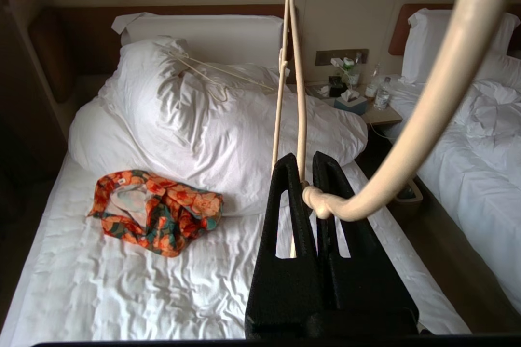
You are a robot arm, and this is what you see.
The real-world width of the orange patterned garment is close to 223 mm.
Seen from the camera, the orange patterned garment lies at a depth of 953 mm.
